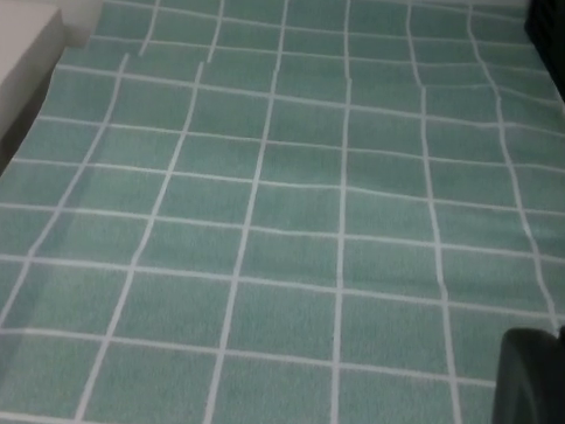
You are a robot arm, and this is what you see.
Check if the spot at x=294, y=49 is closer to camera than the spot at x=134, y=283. no
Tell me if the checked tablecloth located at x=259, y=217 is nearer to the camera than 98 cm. yes
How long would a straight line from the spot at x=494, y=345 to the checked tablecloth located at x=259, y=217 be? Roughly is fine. 14 cm
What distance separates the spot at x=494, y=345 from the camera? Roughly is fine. 34 cm
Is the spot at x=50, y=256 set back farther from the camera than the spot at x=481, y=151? no
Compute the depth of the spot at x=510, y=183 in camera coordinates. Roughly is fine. 43 cm
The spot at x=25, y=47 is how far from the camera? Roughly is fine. 49 cm
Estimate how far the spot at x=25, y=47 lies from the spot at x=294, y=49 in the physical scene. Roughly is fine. 19 cm
